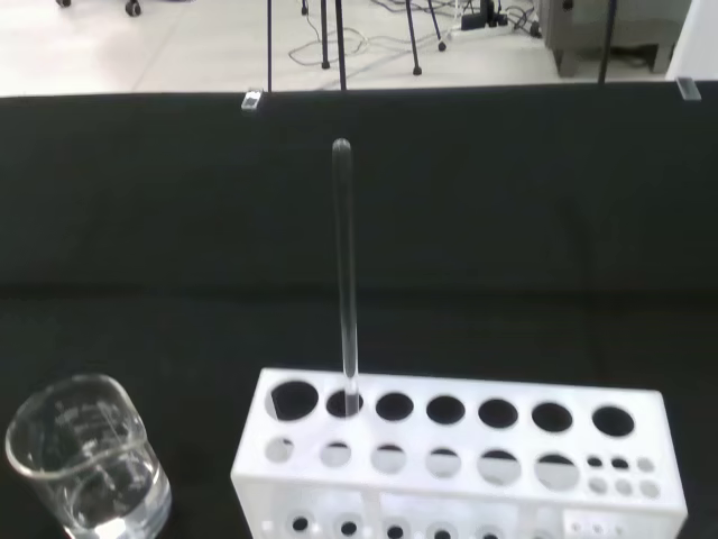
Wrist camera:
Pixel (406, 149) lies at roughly 0.726 metres from the camera.
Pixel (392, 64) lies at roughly 2.506 metres from the camera.
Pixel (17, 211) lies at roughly 0.694 metres from the camera.
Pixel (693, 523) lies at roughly 0.415 metres from the camera.
